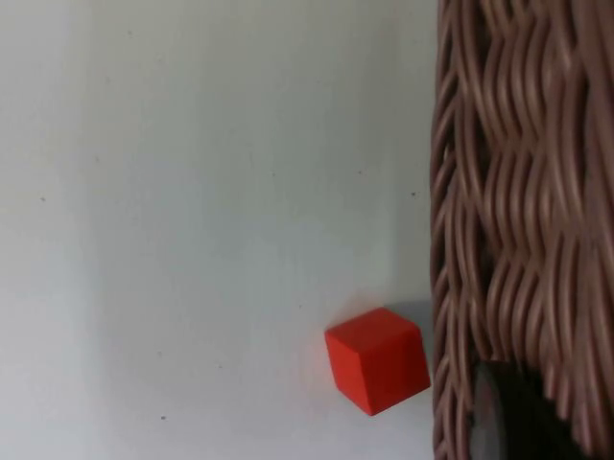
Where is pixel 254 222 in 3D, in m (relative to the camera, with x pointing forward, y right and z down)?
(0.228, -0.022, -0.007)

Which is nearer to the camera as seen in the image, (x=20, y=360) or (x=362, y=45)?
(x=20, y=360)

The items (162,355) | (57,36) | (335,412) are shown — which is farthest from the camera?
(335,412)

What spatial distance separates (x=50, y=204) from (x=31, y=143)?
0.021 meters

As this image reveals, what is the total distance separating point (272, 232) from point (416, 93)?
0.282 ft

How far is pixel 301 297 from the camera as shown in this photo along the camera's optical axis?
0.243m

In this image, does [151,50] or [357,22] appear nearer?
[151,50]

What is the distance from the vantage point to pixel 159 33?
0.665ft

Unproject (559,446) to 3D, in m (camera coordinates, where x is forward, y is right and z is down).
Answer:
(0.109, 0.046, 0.038)

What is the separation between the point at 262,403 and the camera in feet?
0.797

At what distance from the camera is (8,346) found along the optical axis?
19.8cm

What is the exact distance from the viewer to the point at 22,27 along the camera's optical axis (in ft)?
0.608

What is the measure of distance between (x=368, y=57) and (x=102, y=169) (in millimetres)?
112

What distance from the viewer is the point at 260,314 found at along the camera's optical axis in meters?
0.236

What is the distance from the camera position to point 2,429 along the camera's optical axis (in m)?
0.202

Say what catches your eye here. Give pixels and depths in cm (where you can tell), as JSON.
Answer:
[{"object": "basket wall", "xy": [508, 192]}, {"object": "red block", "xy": [376, 359], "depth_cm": 22.9}]

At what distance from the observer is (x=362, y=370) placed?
22.7 cm

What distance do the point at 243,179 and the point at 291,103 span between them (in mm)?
35
